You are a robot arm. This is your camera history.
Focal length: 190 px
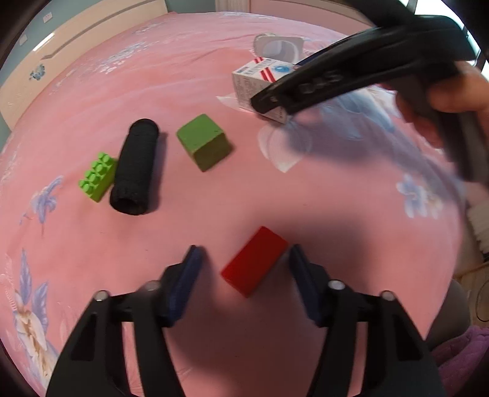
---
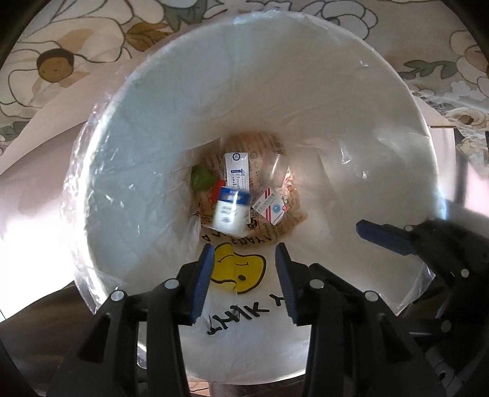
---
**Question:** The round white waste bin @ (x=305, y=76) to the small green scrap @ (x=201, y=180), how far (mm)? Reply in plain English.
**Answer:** My estimate is 229 mm.

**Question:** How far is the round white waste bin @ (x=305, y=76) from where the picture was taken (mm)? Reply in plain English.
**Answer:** 107 mm from the camera.

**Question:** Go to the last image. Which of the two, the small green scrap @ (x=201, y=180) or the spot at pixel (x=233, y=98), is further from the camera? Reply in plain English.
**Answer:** It would be the small green scrap @ (x=201, y=180).

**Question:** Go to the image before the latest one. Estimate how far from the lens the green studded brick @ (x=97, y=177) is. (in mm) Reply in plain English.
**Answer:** Close to 126 mm.

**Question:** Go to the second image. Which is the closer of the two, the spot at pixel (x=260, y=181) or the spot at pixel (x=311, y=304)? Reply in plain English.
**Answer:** The spot at pixel (x=311, y=304) is nearer the lens.

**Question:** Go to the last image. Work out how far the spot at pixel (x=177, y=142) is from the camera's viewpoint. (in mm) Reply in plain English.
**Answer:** 118 mm.

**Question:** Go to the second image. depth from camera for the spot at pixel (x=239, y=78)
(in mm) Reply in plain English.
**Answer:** The depth is 99 mm.

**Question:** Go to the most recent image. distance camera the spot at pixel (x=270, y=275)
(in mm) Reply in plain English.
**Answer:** Roughly 234 mm from the viewpoint.

